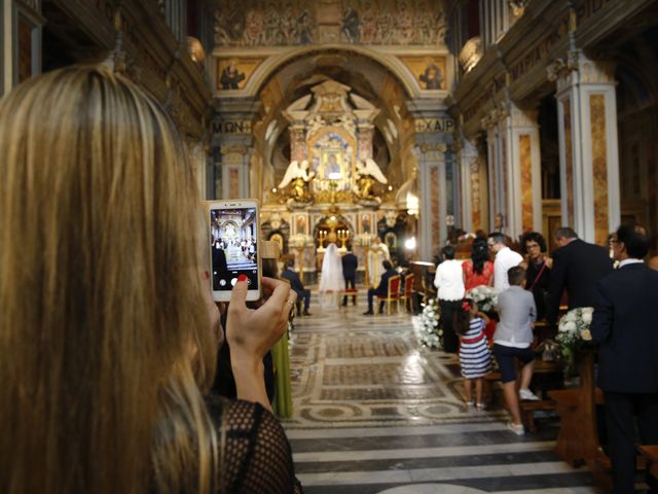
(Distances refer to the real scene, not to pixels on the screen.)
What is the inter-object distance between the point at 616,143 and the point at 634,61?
17.4 ft

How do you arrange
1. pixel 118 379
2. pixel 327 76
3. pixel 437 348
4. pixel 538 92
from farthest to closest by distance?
pixel 327 76, pixel 538 92, pixel 437 348, pixel 118 379

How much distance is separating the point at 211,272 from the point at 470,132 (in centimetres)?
1644

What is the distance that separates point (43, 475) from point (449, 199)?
18792 mm

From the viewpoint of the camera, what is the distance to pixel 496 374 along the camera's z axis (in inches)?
230

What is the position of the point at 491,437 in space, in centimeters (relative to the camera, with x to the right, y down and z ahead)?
(145, 169, 489)

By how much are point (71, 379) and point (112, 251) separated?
0.58 feet

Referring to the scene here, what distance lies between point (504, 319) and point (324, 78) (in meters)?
23.1

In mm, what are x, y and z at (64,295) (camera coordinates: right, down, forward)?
(-358, 66, 743)

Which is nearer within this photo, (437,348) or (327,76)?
(437,348)

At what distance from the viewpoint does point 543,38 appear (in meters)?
11.1

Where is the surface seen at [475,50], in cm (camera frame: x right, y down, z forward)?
(438, -586, 1645)

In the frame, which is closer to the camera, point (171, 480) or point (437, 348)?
point (171, 480)

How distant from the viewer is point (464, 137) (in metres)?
17.8

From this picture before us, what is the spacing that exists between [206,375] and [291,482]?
0.74 feet

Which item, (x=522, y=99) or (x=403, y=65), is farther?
(x=403, y=65)

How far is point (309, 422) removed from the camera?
5.49 m

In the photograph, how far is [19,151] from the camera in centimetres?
75

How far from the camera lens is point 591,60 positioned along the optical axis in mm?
9641

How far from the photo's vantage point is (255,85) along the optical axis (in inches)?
741

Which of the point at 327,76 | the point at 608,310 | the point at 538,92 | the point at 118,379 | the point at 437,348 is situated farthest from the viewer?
the point at 327,76

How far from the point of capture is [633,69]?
1370 centimetres

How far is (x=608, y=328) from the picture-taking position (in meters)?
3.26
